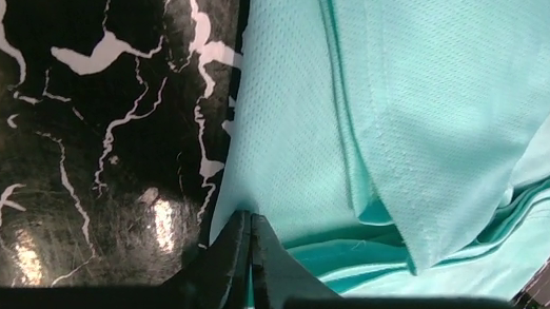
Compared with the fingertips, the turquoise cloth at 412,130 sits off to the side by 0.058 m right.
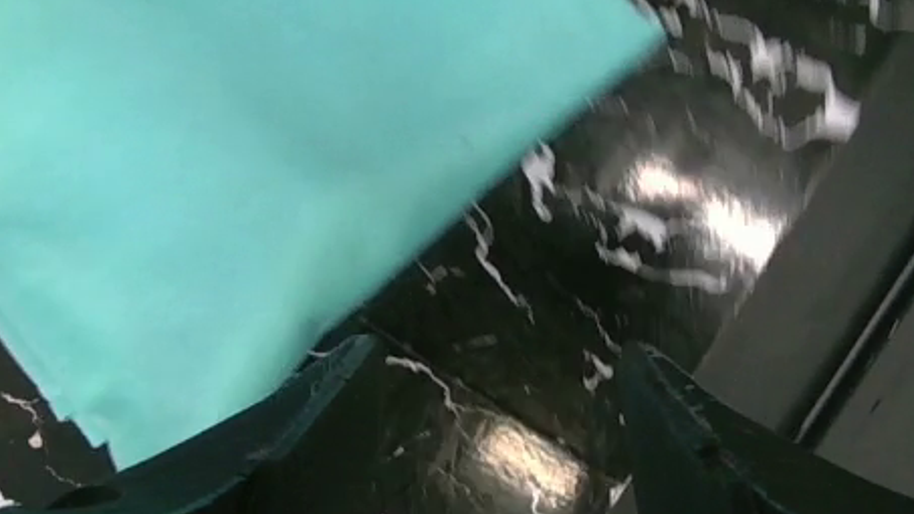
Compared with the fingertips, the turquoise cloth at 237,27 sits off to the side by 0.085 m left.
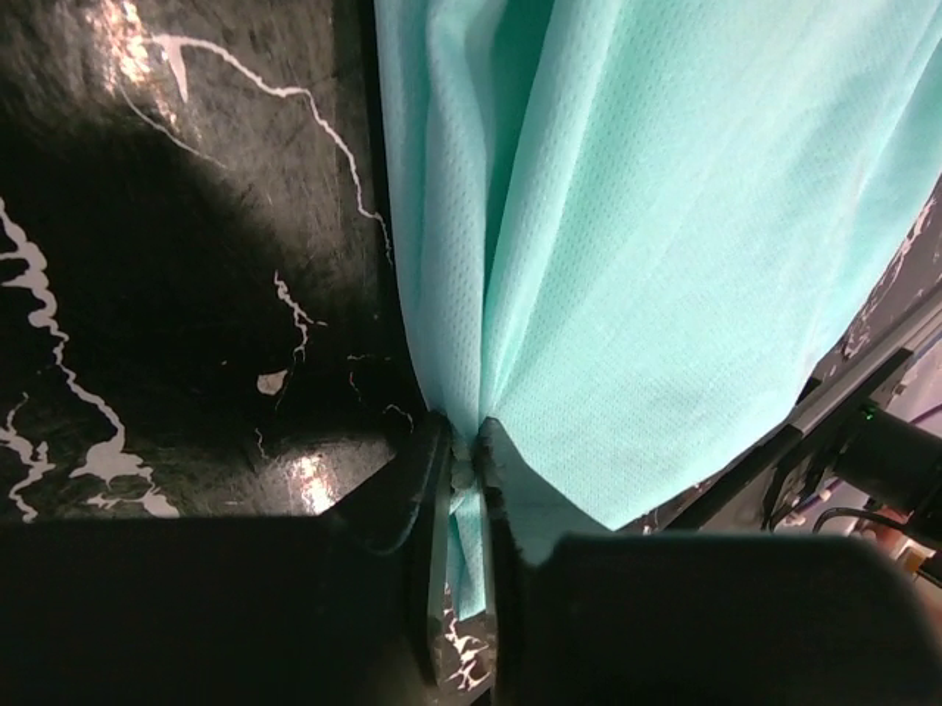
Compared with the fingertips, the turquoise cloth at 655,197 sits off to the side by 0.043 m right.
